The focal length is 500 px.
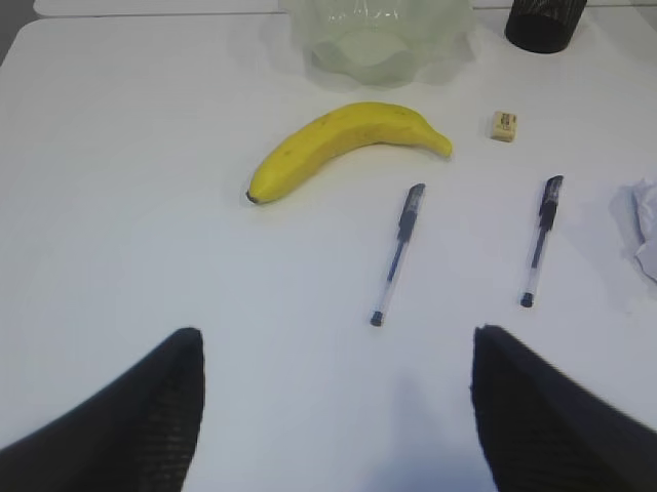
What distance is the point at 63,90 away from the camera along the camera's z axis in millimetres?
540

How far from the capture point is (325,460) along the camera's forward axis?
1.051 feet

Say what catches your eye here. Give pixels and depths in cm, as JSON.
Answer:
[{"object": "pens", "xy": [399, 251], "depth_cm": 42.0}]

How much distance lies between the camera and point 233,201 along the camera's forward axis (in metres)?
0.452

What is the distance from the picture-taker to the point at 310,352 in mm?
365

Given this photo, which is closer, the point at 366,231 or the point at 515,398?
the point at 515,398

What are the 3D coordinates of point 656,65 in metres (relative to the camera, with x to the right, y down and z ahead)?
(0.393, -0.197, 0.611)

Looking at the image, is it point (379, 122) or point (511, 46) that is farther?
point (511, 46)

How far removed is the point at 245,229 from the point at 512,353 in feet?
1.147

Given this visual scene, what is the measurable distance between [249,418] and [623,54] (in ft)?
1.989

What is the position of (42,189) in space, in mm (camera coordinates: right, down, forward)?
(-255, -36, 453)

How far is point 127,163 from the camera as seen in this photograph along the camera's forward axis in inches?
18.75

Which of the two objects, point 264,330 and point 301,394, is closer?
point 301,394

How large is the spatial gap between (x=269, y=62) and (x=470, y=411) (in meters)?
0.432

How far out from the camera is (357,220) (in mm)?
443

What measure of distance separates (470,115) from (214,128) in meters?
0.269

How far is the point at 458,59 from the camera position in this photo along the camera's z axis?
1.980 ft

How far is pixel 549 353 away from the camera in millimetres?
371
